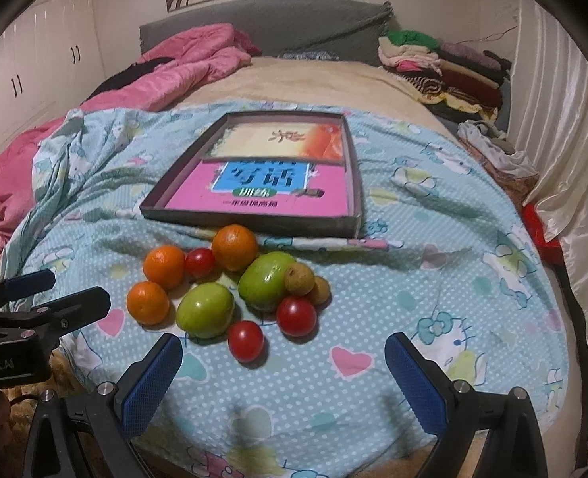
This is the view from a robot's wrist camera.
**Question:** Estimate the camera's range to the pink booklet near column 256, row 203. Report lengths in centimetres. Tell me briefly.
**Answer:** I'd estimate 26.3 centimeters.

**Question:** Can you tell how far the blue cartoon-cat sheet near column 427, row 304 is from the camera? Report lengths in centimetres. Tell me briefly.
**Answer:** 18.9 centimeters from the camera.

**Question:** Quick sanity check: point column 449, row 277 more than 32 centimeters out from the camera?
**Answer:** No.

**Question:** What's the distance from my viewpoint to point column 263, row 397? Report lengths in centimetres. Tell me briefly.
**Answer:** Its depth is about 14.4 centimeters.

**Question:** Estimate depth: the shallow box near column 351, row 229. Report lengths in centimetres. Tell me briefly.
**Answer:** The shallow box near column 351, row 229 sits about 20.9 centimeters away.

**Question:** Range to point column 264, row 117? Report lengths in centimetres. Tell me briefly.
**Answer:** About 42.1 centimeters.

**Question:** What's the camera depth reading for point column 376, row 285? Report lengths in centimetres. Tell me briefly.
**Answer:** Estimated at 19.8 centimeters.

